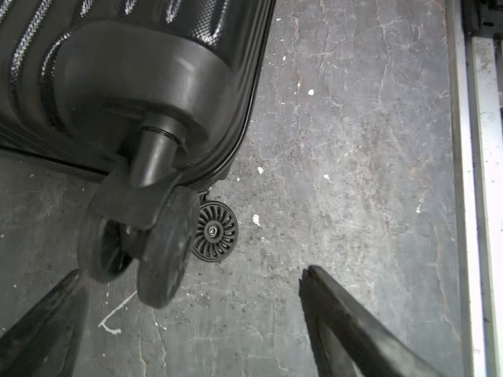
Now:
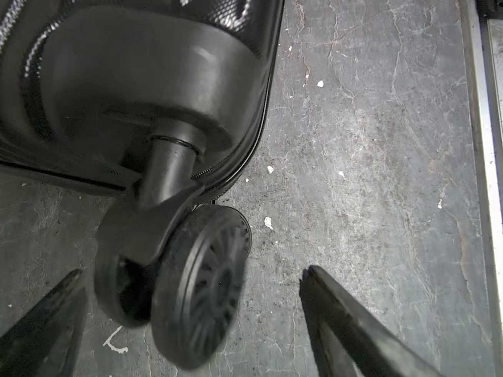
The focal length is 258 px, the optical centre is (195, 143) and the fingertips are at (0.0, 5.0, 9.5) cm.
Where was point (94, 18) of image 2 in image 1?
[98, 31]
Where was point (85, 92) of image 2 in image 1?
[91, 90]
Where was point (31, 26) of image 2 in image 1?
[48, 35]
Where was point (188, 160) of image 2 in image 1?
[171, 149]
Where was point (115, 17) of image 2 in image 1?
[115, 30]
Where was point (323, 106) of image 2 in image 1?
[313, 113]
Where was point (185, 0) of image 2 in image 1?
[170, 19]
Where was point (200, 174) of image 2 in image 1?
[185, 165]
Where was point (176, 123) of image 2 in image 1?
[161, 116]
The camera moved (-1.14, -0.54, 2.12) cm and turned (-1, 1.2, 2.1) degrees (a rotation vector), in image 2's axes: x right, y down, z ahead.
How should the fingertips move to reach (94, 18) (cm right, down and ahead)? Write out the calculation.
Match in image 1: (98, 31)
Lens distortion: small, but non-square pixels can throw off triangulation
Estimated depth ≈ 9.2 cm
Right of the camera ≈ -3.6 cm
Down from the camera ≈ -4.2 cm
From the fingertips = (right, down, depth) - fingertips = (-3.6, -4.2, 9.2) - (0.0, 5.0, 9.5) = (-3.6, -9.2, -0.3) cm
Between the fingers? no
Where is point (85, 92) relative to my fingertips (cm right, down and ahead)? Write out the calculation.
Match in image 1: (91, 90)
Lens distortion: small
Corrected for the turn = (91, 90) rotated by (1, -1.2, -2.1) degrees = (82, 89)
Disparity in x = 82 - 85 = -3 px, too small to triangulate
Estimated depth ≈ 9.2 cm
Right of the camera = (x - centre x) × depth / focal length = (85 - 195) × 9.2 / 258 = -3.9 cm
Down from the camera = (y - centre y) × depth / focal length = (92 - 143) × 9.2 / 258 = -1.8 cm
From the fingertips = (right, down, depth) - fingertips = (-3.9, -1.8, 9.2) - (0.0, 5.0, 9.5) = (-3.9, -6.8, -0.3) cm
Between the fingers? no
